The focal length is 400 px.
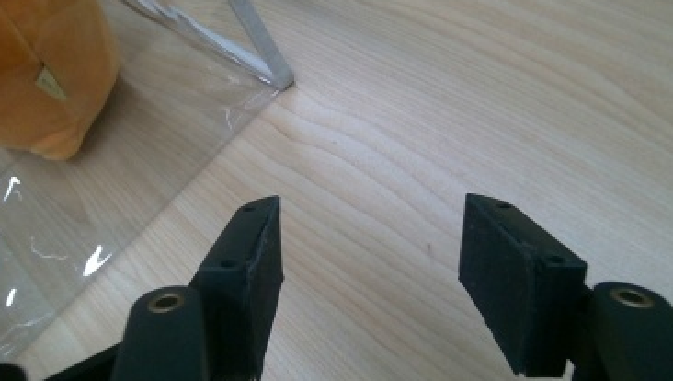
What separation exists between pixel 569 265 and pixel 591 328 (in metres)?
0.011

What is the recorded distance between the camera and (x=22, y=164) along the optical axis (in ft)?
0.798

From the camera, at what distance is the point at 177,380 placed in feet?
0.167

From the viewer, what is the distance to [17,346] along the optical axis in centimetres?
19.4

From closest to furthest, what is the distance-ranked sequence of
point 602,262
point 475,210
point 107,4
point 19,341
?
1. point 475,210
2. point 602,262
3. point 19,341
4. point 107,4

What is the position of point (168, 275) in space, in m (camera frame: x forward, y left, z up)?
(0.198, 0.084, -0.042)

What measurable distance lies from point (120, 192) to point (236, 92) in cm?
8.7

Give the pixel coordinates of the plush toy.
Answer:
(11, 59)

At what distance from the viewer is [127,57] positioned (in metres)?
0.269

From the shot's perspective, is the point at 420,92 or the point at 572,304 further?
the point at 420,92

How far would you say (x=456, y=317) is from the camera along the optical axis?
0.171 metres

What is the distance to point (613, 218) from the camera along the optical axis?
17.9 cm

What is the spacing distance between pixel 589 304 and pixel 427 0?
229mm

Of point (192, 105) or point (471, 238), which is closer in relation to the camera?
point (471, 238)

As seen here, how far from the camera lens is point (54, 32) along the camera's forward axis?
7.74 inches

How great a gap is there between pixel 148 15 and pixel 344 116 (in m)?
0.174

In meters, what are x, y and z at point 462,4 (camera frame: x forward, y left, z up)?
(0.244, -0.077, 0.113)

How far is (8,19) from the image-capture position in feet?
0.589
